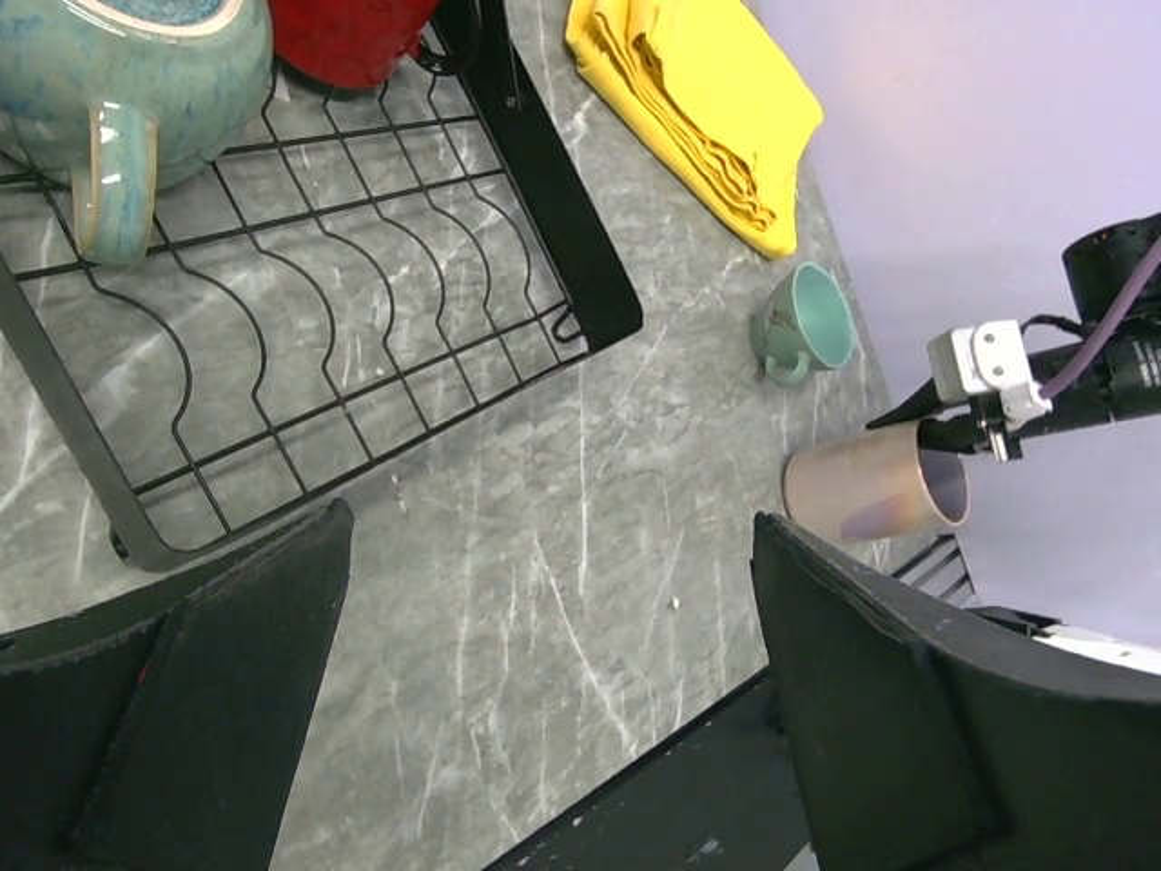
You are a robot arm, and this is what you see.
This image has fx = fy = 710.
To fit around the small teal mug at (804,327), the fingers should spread 9.4 cm.
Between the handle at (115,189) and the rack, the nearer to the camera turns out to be the handle.
